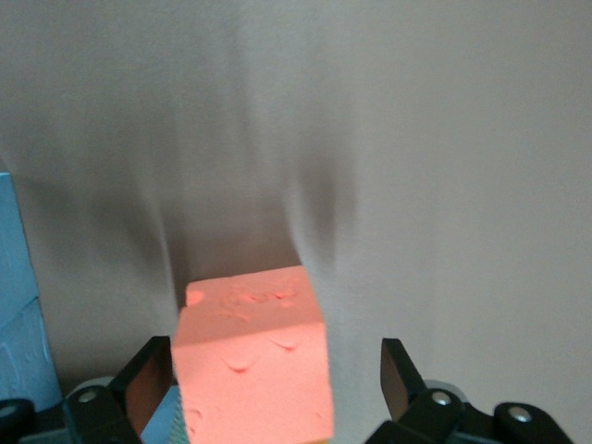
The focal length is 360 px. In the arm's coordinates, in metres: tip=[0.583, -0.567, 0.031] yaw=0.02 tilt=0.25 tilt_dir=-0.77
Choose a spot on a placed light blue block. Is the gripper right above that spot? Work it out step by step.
Placed light blue block: at (28, 370)
Where the gripper would land: (276, 361)
Error right in the picture ~ -0.116 m
Error up in the picture ~ -0.006 m
Picture right, in the arm's axes = (cos(yaw), sin(yaw)) = (cos(0.02), sin(0.02)) = (1.000, 0.020)
Picture up, in the arm's axes = (-sin(yaw), cos(yaw)) = (-0.020, 1.000)
Move = error right * picture right + error up * picture up = -0.116 * (1.000, 0.020) + (-0.006) * (-0.020, 1.000) = (-0.116, -0.008) m
Target = tip + move = (0.583, -0.567) + (-0.116, -0.008) = (0.467, -0.575) m
Distance to move = sqrt((-0.116)**2 + (-0.008)**2) = 0.116 m
Lined up (within 0.02 m)? 0.116 >= 0.02, so no
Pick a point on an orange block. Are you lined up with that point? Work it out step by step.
Orange block: at (250, 346)
Where the gripper would land: (276, 361)
Error right in the picture ~ -0.012 m
Error up in the picture ~ 0.024 m
Picture right, in the arm's axes = (cos(yaw), sin(yaw)) = (cos(0.02), sin(0.02)) = (1.000, 0.020)
Picture up, in the arm's axes = (-sin(yaw), cos(yaw)) = (-0.020, 1.000)
Move = error right * picture right + error up * picture up = -0.012 * (1.000, 0.020) + 0.024 * (-0.020, 1.000) = (-0.012, 0.024) m
Target = tip + move = (0.583, -0.567) + (-0.012, 0.024) = (0.571, -0.543) m
Distance to move = sqrt((-0.012)**2 + 0.024**2) = 0.027 m
Lined up (within 0.02 m)? 0.027 >= 0.02, so no
